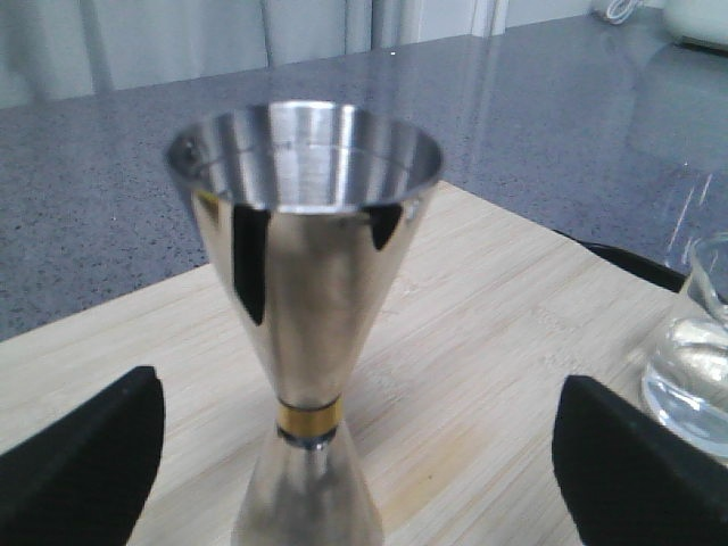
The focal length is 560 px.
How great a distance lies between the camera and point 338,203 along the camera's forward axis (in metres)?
0.112

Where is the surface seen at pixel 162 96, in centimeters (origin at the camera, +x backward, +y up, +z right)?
(-52.0, 14.2, -18.7)

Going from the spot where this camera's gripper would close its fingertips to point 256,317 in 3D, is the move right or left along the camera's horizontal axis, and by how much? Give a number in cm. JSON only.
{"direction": "left", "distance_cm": 1.8}

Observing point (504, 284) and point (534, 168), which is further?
point (534, 168)

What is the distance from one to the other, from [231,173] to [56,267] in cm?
22.9

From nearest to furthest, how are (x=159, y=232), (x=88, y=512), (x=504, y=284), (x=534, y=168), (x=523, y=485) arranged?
(x=88, y=512)
(x=523, y=485)
(x=504, y=284)
(x=159, y=232)
(x=534, y=168)

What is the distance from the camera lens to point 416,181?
9.9cm

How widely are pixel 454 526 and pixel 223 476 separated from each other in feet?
0.230

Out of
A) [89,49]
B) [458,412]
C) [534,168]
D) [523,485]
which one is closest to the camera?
[523,485]

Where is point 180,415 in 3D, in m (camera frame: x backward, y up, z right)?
(-0.191, -0.056, -0.062)

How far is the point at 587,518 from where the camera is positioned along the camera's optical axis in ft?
0.335

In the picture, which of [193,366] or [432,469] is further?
[193,366]

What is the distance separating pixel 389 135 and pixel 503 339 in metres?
0.149

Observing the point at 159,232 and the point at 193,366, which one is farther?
the point at 159,232

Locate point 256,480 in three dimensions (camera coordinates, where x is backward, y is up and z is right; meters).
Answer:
(-0.144, -0.059, -0.028)

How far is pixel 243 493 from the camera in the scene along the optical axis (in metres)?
0.167

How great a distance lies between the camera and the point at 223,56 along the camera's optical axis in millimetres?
589

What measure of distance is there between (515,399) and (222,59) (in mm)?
504

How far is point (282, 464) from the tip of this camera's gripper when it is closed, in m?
0.029

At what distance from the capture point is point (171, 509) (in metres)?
0.161

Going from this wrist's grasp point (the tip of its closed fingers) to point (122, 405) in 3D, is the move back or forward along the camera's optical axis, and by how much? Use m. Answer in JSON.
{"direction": "back", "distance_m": 0.022}

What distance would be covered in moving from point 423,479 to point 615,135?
0.420 meters

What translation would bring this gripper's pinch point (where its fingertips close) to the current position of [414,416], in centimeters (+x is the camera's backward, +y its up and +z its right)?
(-8.0, -2.5, 1.8)

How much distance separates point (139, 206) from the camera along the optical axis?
1.136ft

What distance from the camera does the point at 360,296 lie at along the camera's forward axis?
0.093 metres

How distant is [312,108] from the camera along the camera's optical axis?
11.0 cm

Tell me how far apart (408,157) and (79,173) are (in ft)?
1.121
